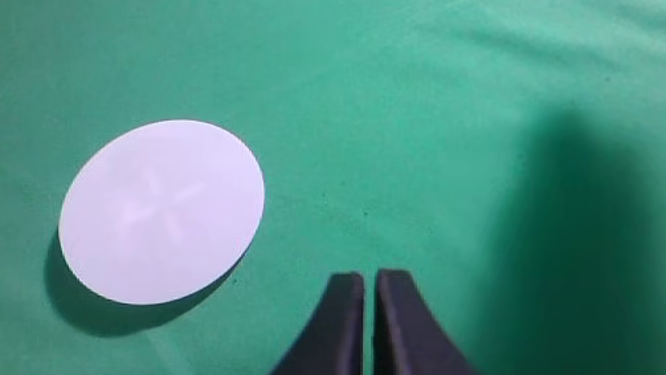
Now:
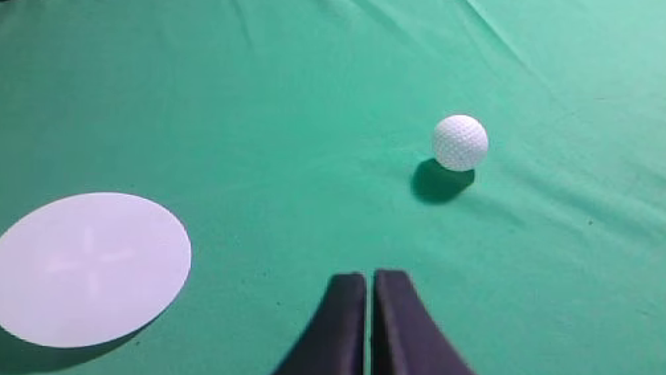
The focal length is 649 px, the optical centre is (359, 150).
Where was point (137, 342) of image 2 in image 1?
[234, 280]
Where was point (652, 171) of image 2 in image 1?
out of view
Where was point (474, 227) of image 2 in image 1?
[563, 83]
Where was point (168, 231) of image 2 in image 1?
[231, 154]
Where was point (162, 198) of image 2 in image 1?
[214, 114]
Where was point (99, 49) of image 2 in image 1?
out of view
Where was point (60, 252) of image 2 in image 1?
[129, 199]
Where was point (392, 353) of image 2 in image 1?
on the gripper
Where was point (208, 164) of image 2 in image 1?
[251, 65]
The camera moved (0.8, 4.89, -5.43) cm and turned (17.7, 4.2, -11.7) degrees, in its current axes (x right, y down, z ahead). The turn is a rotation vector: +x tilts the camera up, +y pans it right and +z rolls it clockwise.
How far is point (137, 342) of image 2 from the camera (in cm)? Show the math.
In image 1: (234, 280)
Lens distortion: small
Corrected for the turn = (234, 280) rotated by (-17.7, -4.2, 11.7) degrees = (117, 475)
Parallax in y = 475 - 342 = 133 px
Pixels from centre = 475 - 150 = 325 px
Depth = (focal length * move down - pixels from centre * move ahead) / parallax = (649 * 4.89 - 325 * (-5.43)) / 133 = (3173.61 - (-1764.75)) / 133 = 4938.36 / 133 = 37.1 cm
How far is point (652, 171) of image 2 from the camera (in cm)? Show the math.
In image 1: out of view, so can't triangulate
Estimated depth: about 46.6 cm
